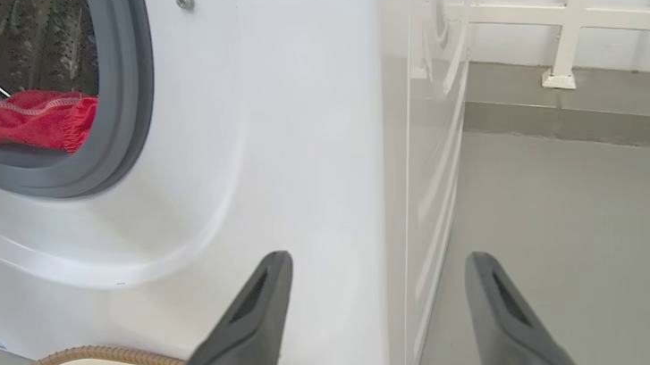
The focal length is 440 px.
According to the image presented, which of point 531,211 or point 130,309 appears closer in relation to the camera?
point 130,309

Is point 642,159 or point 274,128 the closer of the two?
point 274,128

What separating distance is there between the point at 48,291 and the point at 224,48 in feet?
1.047

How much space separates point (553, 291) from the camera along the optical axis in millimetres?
569

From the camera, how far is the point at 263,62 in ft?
0.628

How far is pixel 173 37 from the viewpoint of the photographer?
0.223m

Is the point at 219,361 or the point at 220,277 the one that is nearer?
the point at 219,361

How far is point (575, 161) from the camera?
2.593 feet

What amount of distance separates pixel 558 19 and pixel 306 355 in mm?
835

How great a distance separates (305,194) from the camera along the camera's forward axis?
0.748 ft

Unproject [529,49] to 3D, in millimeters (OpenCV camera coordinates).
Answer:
(451, -294, 939)

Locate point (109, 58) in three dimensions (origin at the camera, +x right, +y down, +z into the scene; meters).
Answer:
(-0.113, -0.065, 0.241)

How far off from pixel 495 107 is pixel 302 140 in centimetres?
76.5

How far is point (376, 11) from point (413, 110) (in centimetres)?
7.6

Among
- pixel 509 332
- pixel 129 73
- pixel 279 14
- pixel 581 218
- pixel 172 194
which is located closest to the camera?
pixel 509 332

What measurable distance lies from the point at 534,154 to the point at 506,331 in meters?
0.845

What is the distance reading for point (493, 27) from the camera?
942 millimetres

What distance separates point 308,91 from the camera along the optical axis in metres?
0.192

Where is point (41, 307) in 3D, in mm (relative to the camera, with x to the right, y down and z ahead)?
(-271, 120, 435)

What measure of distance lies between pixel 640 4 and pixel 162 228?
973 millimetres

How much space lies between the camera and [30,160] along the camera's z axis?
0.369m

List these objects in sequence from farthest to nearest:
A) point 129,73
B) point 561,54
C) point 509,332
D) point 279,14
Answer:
point 561,54 → point 129,73 → point 279,14 → point 509,332

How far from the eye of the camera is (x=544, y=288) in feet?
1.888
